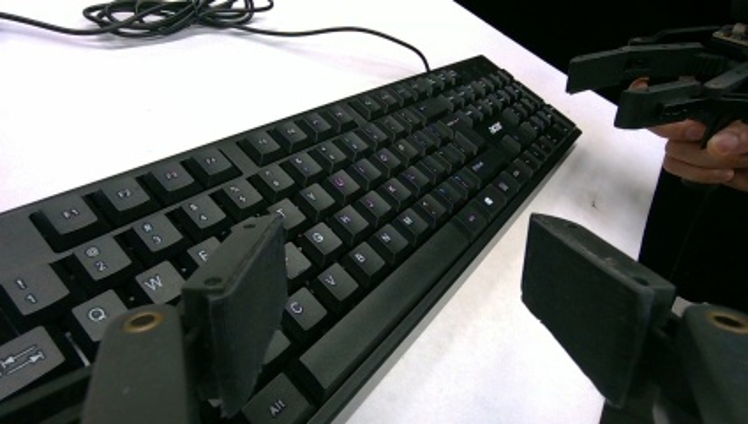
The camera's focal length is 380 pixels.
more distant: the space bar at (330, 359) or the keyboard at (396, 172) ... The keyboard
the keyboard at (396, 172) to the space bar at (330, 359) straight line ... 12cm
